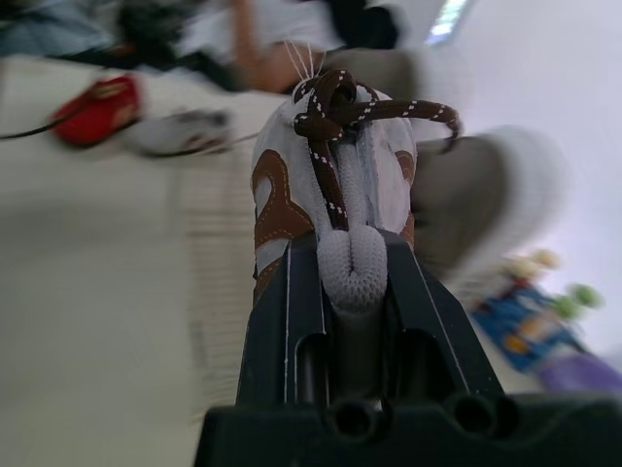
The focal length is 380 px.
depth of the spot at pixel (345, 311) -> Estimated at 2.7 inches.
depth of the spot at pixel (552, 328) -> Estimated at 19.3 inches.
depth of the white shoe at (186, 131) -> Estimated at 22.4 inches.
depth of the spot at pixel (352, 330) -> Estimated at 2.7 inches.
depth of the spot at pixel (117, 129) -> Estimated at 22.4 inches.
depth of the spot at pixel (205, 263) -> Estimated at 18.7 inches.
